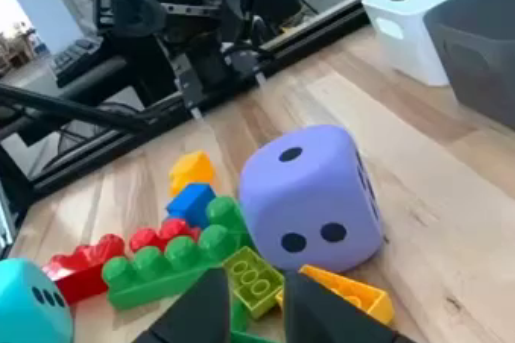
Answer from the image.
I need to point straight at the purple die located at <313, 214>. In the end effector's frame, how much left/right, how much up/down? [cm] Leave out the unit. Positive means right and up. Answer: 5.3, -5.8
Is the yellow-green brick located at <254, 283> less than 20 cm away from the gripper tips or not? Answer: No.
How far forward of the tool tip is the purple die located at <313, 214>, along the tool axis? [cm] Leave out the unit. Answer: 19.4
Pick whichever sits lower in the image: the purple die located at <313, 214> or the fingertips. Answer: The fingertips.
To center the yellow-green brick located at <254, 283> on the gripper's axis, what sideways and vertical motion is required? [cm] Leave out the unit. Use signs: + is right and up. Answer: 1.8, -11.4
